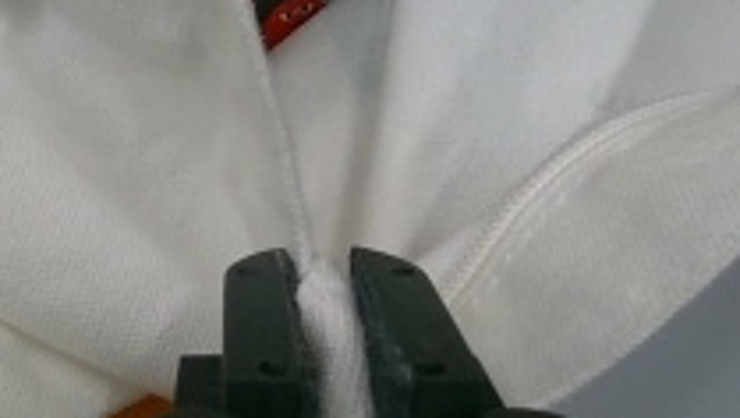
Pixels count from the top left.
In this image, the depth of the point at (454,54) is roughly 0.145 meters.
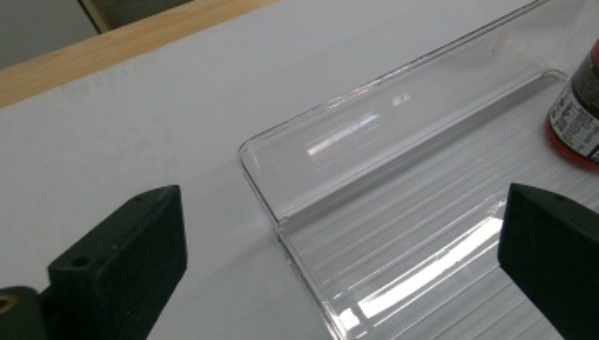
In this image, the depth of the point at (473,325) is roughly 0.181 meters.
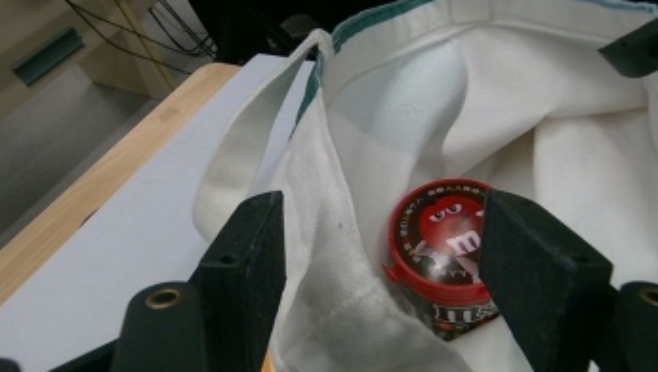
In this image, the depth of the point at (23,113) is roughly 1.842 meters.
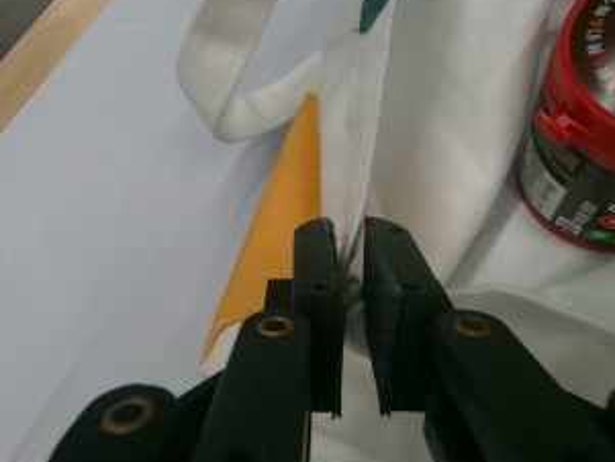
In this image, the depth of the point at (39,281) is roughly 0.230 meters.
